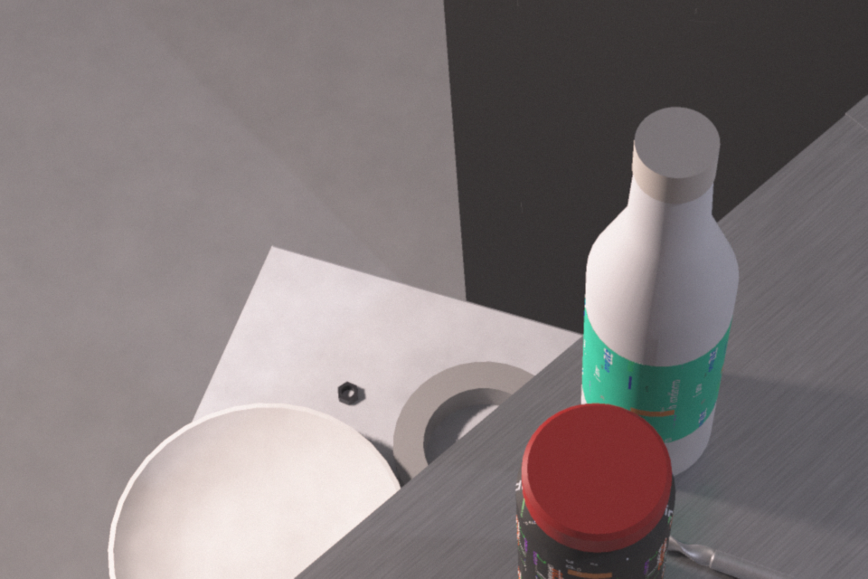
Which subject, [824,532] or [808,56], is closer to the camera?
[824,532]

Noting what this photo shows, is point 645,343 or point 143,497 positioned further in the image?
point 143,497

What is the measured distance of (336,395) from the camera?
4.025ft

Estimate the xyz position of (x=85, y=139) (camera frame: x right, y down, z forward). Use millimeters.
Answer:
(-436, -187, 2340)

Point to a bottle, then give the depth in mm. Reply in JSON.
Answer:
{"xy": [663, 289], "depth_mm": 709}

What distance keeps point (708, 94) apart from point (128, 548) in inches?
26.99

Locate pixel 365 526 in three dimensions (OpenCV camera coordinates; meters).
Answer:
(-0.031, 0.107, 0.842)

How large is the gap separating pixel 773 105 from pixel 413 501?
0.81 meters

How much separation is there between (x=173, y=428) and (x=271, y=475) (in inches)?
38.06

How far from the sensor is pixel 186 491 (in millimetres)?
1183

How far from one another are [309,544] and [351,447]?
66 mm

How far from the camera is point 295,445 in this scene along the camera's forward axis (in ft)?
3.90

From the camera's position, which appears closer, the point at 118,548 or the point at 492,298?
the point at 118,548

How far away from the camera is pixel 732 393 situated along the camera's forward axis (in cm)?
86.5

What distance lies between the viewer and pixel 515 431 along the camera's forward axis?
2.825 feet

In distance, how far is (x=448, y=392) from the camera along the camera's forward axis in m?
1.20

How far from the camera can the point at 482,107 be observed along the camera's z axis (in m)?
1.72

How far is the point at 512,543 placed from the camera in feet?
2.74
